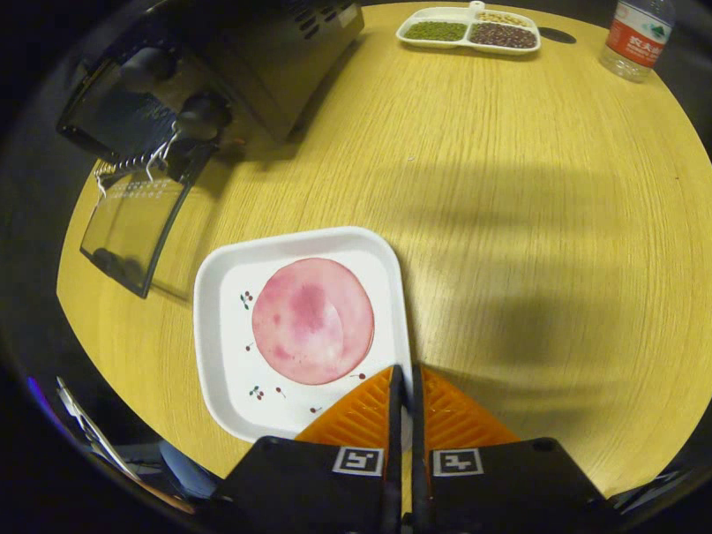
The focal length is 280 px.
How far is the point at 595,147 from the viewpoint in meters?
0.13

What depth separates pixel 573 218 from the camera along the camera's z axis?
13.0 centimetres

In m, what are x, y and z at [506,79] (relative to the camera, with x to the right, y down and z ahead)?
(0.121, -0.189, 0.168)

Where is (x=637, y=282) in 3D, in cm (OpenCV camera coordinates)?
(16.1, 1.5, 10.4)

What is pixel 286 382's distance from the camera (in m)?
0.16

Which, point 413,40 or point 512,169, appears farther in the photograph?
point 413,40

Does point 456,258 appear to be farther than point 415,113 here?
No

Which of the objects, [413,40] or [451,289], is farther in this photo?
[413,40]

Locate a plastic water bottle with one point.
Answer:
[637,26]

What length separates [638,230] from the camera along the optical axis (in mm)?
110

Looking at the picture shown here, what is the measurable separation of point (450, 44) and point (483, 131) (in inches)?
5.75

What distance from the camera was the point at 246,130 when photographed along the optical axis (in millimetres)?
186

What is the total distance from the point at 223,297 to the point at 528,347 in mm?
202

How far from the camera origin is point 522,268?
134mm

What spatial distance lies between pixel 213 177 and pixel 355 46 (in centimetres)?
24.6

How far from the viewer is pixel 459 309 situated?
0.458 feet

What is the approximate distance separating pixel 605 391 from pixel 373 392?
12.7 centimetres

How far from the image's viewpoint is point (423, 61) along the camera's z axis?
0.667 ft
